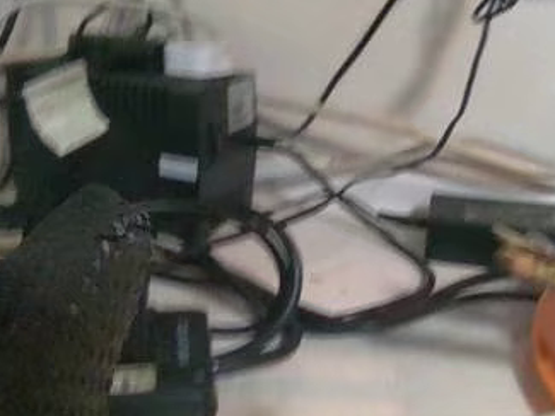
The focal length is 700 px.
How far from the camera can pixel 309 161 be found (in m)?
0.530

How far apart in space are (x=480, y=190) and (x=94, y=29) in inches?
12.29

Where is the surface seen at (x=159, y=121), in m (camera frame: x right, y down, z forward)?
(-0.078, -0.056, 0.453)

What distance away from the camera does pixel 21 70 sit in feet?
1.470

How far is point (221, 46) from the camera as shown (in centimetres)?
47.0

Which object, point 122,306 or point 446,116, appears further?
point 446,116

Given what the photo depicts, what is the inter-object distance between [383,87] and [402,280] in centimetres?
15.7

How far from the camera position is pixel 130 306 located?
0.305 feet

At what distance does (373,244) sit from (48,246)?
398 millimetres

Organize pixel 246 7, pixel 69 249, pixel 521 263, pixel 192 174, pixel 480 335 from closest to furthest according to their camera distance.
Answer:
1. pixel 69 249
2. pixel 521 263
3. pixel 480 335
4. pixel 192 174
5. pixel 246 7

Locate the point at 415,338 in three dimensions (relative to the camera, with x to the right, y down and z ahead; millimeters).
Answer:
(73, 69, 366)

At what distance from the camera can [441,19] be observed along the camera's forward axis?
18.66 inches

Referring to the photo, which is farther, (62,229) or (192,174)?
(192,174)

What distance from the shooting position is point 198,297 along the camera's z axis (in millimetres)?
393

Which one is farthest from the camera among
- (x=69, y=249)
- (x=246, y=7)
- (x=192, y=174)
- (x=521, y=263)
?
(x=246, y=7)

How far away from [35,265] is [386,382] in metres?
0.280

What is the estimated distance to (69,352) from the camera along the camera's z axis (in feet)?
0.245

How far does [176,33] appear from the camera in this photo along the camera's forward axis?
552mm

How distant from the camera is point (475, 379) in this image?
1.091 feet

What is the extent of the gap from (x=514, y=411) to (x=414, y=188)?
224mm

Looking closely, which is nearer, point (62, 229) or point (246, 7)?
point (62, 229)

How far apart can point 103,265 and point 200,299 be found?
0.314 m

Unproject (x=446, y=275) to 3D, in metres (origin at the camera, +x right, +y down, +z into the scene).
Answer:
(0.108, 0.043, 0.440)
